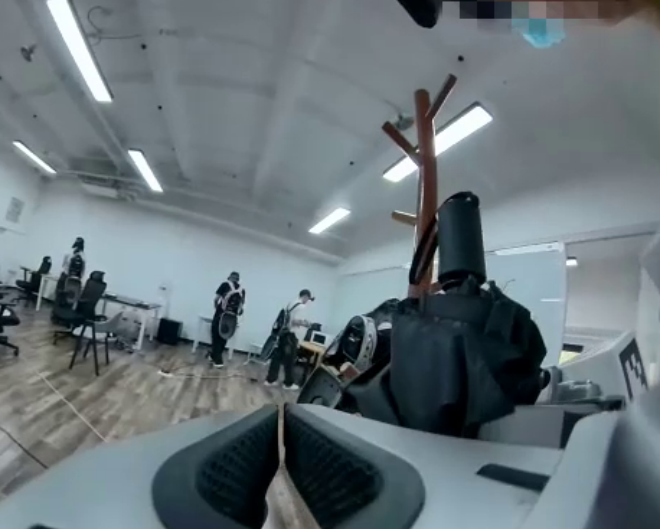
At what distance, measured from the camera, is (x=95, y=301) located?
2.14m

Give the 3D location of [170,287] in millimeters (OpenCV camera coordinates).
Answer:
(-3474, 428, 3970)

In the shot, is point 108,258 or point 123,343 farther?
point 108,258

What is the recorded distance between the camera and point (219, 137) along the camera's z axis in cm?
332.3

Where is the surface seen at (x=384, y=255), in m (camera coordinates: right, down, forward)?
(1.040, -0.174, 4.297)

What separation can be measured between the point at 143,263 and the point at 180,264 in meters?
0.89

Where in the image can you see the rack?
(425, 170)

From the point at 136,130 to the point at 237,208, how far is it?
8.829ft

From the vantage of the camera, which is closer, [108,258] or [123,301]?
[123,301]

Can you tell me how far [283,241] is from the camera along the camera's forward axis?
5186 mm

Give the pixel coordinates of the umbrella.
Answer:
[453,343]

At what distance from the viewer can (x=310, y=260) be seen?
18.264 feet

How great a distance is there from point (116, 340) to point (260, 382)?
2822mm

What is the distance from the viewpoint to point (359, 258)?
4.99m

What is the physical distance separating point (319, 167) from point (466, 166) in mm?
2384

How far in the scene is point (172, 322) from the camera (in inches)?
145.14

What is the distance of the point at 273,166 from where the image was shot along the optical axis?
13.042 ft

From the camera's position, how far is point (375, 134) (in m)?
3.17
